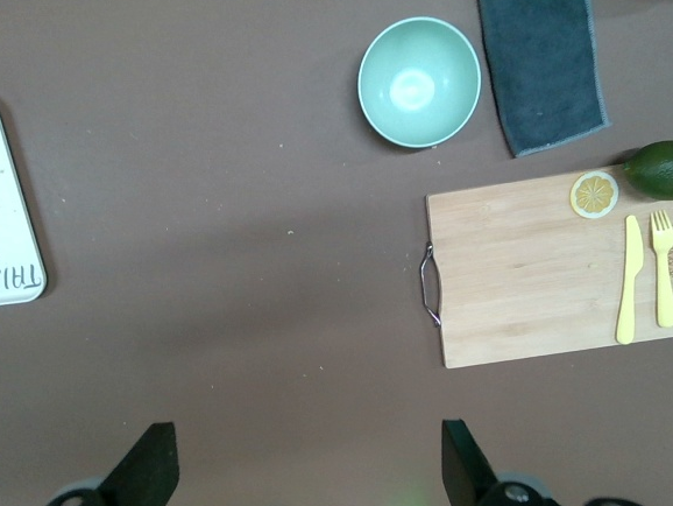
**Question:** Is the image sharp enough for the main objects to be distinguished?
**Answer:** Yes, the image is reasonably sharp, and the main objects can be clearly distinguished.

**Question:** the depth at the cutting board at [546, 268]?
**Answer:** 572 mm

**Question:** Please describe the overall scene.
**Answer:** The photo shows a brownish-grey surface viewed from above, with a light green bowl and a dark blue-grey cloth near the top. On the right is a wooden board with a metal handle, on or beside which are a citrus slice, a dark green fruit, and a pale yellow knife and fork. Part of a white object with dark lettering is visible at the left edge, and dark gripper parts appear at the bottom.

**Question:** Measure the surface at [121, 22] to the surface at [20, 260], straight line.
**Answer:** 327 mm

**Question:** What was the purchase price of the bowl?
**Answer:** The price of the bowl cannot be determined from the photo.

